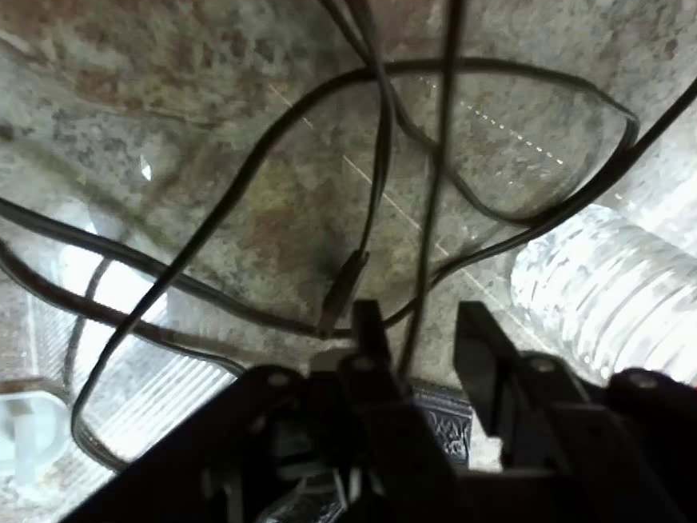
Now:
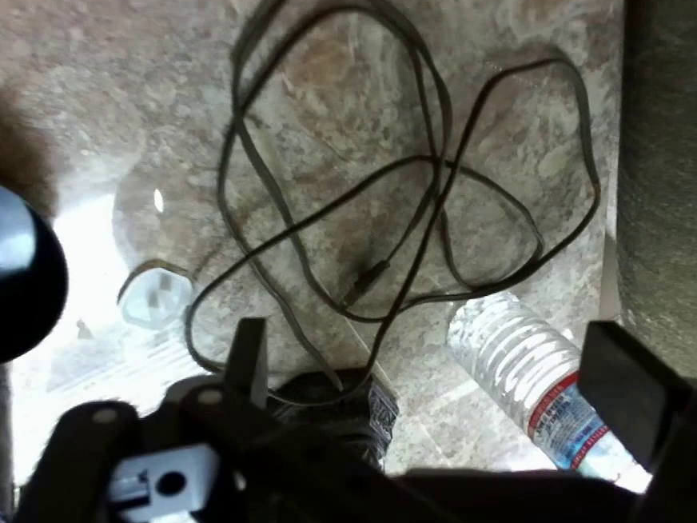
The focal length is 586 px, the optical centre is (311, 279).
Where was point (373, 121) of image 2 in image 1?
[229, 40]
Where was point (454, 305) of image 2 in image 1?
[508, 255]
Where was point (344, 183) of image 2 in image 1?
[230, 161]
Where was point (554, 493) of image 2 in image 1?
on the gripper
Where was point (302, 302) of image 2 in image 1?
[256, 343]
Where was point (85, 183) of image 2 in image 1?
out of view
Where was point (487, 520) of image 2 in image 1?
on the gripper
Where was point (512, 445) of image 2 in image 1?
hidden
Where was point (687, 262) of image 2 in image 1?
out of view
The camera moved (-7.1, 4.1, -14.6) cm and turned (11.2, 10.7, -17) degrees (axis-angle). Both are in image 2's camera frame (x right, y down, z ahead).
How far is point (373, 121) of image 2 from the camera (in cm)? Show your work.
Same point in image 1: (229, 40)
Lens distortion: small
With the camera's turn undone = (229, 40) rotated by (-11.2, -10.7, 17) degrees = (180, 130)
Disparity in x = 180 - 373 = -193 px
Pixels from centre = 180 - 311 = -131 px
Depth = (focal length * move right - pixels from centre * move ahead) / disparity = (586 * (-7.1) - (-131) * (-14.6)) / (-193) = (-4160.6 - 1912.6) / (-193) = -6073.2 / (-193) = 31.5 cm
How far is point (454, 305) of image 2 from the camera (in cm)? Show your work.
Same point in image 1: (508, 255)
Lens distortion: small
With the camera's turn undone = (508, 255) rotated by (-11.2, -10.7, 17) degrees = (378, 409)
Disparity in y = 409 - 305 = 104 px
Pixels from centre = 409 - 279 = 130 px
Depth = (focal length * move down - pixels from centre * move ahead) / disparity = (586 * 4.1 - 130 * (-14.6)) / 104 = (2402.6 - (-1898)) / 104 = 4300.6 / 104 = 41.4 cm
